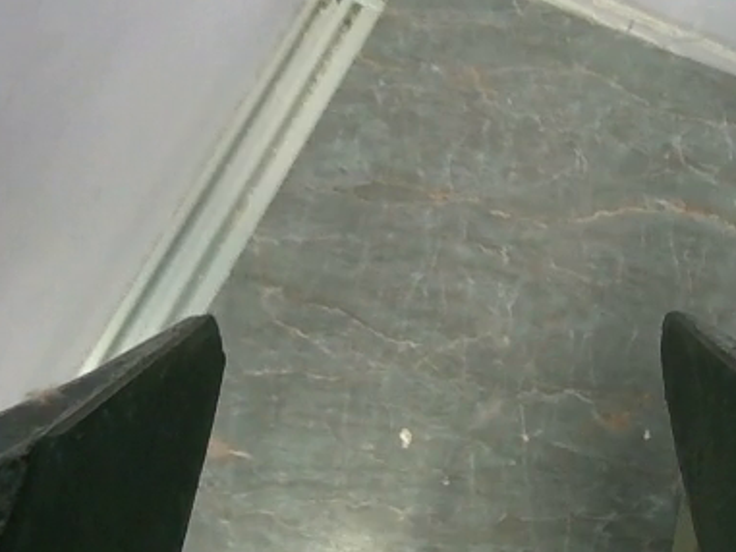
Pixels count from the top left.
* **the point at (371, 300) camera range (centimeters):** 48.3
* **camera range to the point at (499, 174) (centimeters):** 50.0
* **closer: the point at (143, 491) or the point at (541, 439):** point at (143, 491)
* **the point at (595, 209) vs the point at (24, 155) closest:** point at (24, 155)
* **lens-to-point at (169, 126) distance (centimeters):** 50.4
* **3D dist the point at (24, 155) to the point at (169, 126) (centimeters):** 11.9
